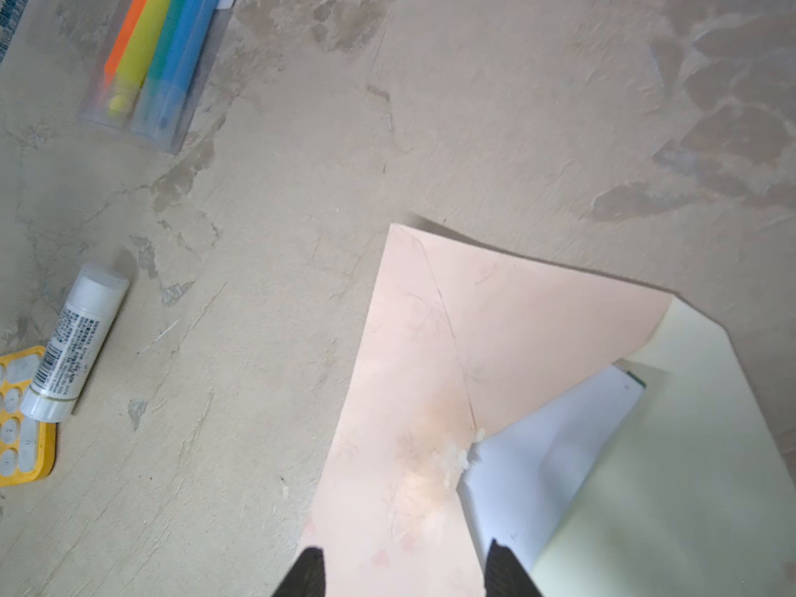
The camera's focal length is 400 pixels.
<question>From the camera, which is not to the right of the other, the peach-pink envelope or the letter?
[A] the peach-pink envelope
[B] the letter</question>
<answer>A</answer>
<question>From the camera's view, the space between the letter and the peach-pink envelope lies on which side of the letter, left or right?
[A] right
[B] left</question>
<answer>B</answer>
